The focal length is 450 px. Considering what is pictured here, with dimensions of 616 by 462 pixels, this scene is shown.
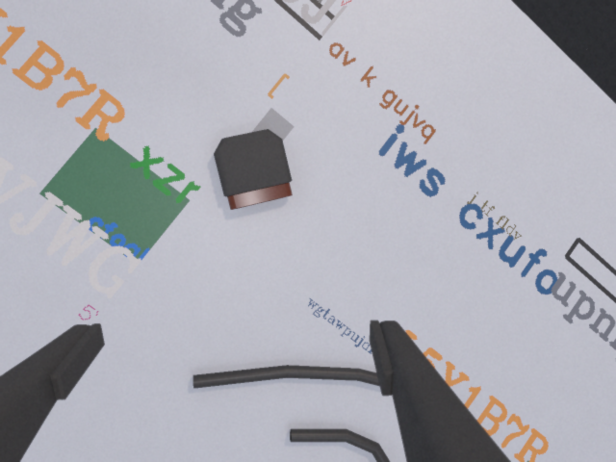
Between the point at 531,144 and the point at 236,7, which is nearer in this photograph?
the point at 236,7

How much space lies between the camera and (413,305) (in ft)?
0.811

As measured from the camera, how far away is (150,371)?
8.77 inches

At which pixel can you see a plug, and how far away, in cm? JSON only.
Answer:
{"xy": [253, 168], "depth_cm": 22.0}

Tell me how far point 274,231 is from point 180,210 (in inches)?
1.88

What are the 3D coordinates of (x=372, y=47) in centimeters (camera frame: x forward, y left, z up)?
(24.0, -3.4, 9.7)

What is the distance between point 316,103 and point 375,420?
171mm

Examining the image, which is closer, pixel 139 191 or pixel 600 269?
pixel 139 191

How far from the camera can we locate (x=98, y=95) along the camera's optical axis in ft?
0.708

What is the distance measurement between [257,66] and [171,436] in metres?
0.189

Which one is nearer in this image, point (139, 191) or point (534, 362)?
point (139, 191)

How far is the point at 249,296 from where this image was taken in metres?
0.231

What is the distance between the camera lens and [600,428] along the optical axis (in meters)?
0.271

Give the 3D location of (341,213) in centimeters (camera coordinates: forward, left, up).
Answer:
(23.9, -1.7, 0.9)

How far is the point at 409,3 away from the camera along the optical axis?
0.243 meters

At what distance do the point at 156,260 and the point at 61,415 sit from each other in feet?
0.279

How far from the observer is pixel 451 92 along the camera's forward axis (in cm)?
24.9

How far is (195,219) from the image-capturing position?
225 millimetres
